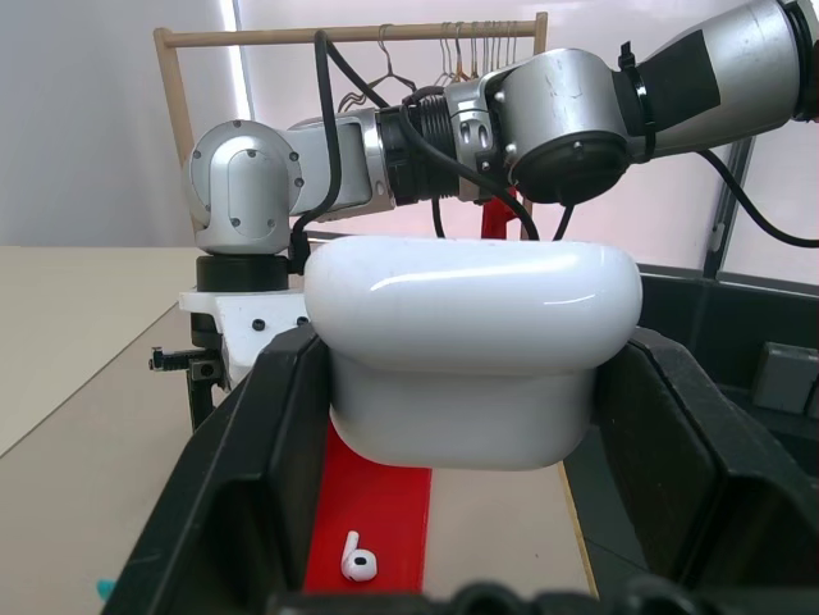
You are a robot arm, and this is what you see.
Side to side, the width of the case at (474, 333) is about 4.5 centimeters.
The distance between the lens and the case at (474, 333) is 7.7 centimeters.
